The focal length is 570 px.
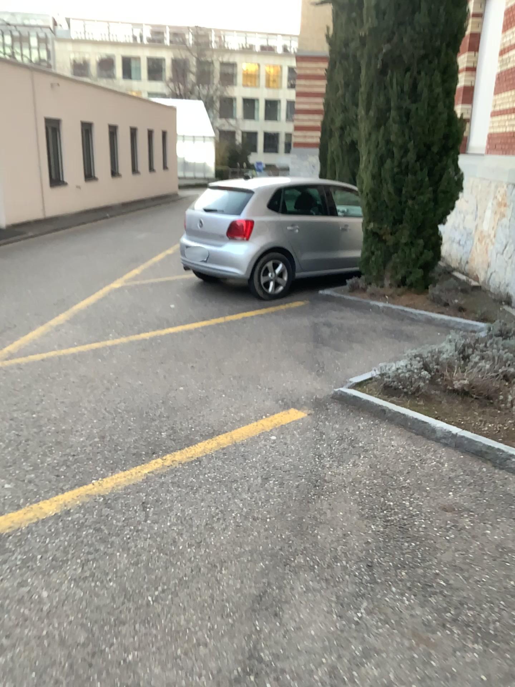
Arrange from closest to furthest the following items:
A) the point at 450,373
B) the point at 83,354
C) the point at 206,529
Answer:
1. the point at 206,529
2. the point at 450,373
3. the point at 83,354

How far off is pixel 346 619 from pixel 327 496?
0.80 metres

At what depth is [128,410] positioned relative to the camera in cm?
374

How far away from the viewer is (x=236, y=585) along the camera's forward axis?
223 cm

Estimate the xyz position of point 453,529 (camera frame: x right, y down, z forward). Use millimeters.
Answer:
(881, 862, 2564)

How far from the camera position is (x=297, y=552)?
7.93 ft

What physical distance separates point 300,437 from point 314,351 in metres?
1.55

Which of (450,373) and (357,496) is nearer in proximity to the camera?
(357,496)

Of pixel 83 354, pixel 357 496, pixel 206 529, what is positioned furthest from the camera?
pixel 83 354

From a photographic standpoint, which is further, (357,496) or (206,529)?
(357,496)

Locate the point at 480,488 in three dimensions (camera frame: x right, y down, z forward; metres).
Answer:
(1.12, 0.76, 2.88)

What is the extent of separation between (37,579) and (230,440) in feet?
4.52

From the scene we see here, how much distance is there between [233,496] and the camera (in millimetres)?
2826

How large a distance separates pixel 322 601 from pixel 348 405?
1.82 metres

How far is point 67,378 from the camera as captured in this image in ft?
14.0

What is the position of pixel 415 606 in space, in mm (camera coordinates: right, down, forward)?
(590, 1001, 2121)

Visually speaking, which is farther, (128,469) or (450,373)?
(450,373)

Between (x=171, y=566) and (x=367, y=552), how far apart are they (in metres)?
0.82

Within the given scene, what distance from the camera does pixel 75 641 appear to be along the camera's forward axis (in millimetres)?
1962

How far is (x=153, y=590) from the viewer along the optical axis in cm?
219

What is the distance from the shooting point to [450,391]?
3.88 meters

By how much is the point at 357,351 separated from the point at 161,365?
1.64 m

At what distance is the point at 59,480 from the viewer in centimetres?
293
